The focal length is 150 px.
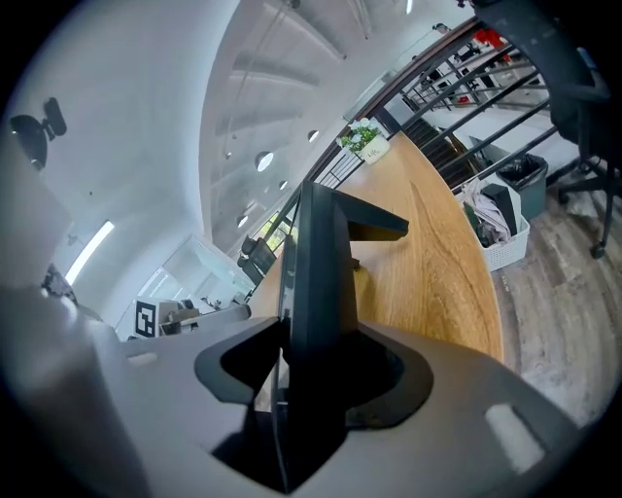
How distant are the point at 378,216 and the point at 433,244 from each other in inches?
2.70

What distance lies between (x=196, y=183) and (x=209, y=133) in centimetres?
75.2

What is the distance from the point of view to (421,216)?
15.9cm

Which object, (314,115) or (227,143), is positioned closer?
(227,143)

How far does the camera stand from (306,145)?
5.086m

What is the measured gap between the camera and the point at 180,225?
8.243 ft

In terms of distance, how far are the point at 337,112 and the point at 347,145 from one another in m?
5.383

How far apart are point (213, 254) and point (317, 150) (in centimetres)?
525.2

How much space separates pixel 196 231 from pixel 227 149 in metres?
2.054

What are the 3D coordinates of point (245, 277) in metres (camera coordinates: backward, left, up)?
(-2.926, 1.432, -0.645)

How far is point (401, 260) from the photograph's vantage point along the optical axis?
0.482 ft

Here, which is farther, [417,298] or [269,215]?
[269,215]

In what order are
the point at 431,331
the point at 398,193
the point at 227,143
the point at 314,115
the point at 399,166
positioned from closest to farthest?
the point at 431,331 → the point at 398,193 → the point at 399,166 → the point at 227,143 → the point at 314,115

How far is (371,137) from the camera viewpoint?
0.465 meters

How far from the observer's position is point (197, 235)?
8.808 ft

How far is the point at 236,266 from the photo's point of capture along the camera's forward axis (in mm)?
2888

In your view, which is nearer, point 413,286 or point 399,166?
point 413,286

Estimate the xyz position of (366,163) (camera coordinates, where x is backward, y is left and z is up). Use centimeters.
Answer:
(-65.2, -26.8, 41.6)

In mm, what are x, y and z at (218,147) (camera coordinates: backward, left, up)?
(-2521, 2069, 2184)

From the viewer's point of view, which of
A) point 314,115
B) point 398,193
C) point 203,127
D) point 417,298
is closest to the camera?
point 417,298

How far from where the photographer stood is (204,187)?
5.657 feet

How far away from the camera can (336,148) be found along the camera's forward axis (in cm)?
80.9

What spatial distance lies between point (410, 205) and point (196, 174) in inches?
87.97
